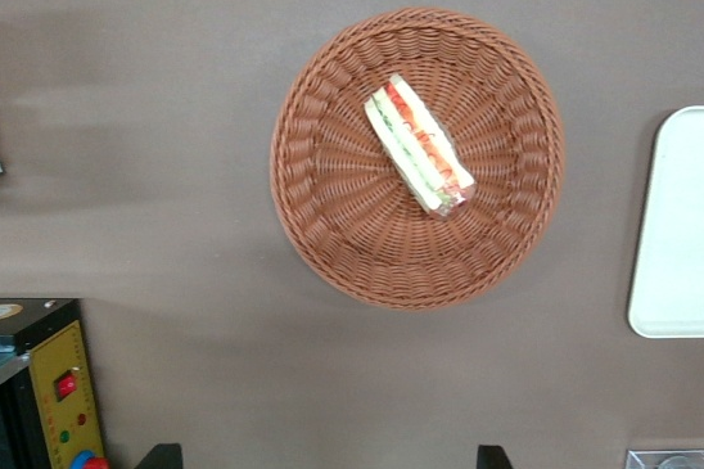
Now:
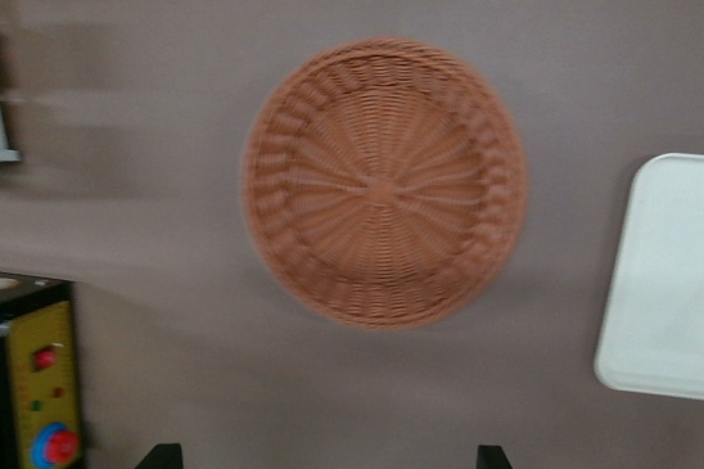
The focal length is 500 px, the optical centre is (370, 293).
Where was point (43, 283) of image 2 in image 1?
[50, 304]
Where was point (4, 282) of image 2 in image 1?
[7, 308]
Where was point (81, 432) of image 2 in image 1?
[107, 456]
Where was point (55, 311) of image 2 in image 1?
[69, 333]
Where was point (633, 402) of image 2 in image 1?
[664, 348]
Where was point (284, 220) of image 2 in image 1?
[315, 208]
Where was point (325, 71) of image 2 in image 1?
[352, 47]
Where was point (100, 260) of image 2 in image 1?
[110, 272]
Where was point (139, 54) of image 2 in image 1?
[133, 42]
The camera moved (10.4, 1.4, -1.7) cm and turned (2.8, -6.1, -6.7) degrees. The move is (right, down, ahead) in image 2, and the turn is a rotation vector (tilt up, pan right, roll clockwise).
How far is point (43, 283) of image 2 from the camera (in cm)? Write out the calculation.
Same point in image 1: (50, 304)
Lens distortion: small
Without the rotation = (50, 304) rotated by (-2.8, 6.1, 6.7) degrees = (120, 295)
Disparity in x = 120 − 43 = 77 px
Pixels from centre = 120 − 370 = -250 px
Depth = (focal length × move right − pixels from centre × move ahead) / disparity = (500 × 10.4 − (-250) × (-1.7)) / 77 = (5200 − 425) / 77 = 4775 / 77 = 62.0 cm
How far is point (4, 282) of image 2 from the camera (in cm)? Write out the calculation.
Same point in image 1: (7, 308)
Lens distortion: small
Without the rotation = (7, 308) rotated by (-2.8, 6.1, 6.7) degrees = (82, 294)
Disparity in x = 82 − 4 = 78 px
Pixels from centre = 82 − 370 = -288 px
Depth = (focal length × move right − pixels from centre × move ahead) / disparity = (500 × 10.4 − (-288) × (-1.7)) / 78 = (5200 − 489.6) / 78 = 4710.4 / 78 = 60.4 cm
